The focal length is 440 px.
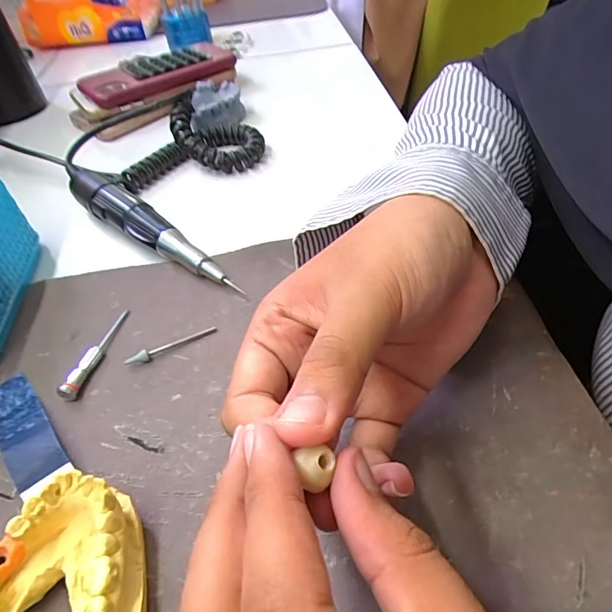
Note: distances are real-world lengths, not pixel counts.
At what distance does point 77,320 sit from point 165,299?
0.05 m

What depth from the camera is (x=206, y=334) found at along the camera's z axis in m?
0.24

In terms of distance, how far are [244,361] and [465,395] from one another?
11.1cm

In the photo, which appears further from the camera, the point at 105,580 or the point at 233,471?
the point at 105,580

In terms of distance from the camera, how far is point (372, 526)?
95 millimetres

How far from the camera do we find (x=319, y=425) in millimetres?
104

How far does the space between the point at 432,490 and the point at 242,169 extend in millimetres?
278

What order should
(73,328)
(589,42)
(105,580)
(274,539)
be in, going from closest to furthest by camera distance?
1. (274,539)
2. (105,580)
3. (589,42)
4. (73,328)

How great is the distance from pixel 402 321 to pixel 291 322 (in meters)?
0.04

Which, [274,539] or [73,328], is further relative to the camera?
[73,328]

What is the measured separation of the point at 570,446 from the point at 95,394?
0.717 feet

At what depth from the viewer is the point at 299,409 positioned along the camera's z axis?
107 millimetres

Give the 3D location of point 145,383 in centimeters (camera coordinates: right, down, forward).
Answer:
(-8.1, 3.9, 22.4)

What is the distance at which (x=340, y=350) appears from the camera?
118 millimetres

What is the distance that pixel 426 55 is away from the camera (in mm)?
793

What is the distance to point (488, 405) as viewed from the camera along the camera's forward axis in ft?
0.66

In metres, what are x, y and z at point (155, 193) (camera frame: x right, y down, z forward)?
(-0.121, -0.090, 0.356)

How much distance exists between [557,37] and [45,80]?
643 mm

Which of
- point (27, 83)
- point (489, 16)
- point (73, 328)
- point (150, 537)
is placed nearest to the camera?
point (150, 537)

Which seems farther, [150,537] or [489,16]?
[489,16]

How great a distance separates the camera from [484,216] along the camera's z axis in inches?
6.66

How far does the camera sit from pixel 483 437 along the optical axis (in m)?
0.19

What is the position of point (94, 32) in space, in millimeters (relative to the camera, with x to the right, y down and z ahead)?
(-284, -366, 595)
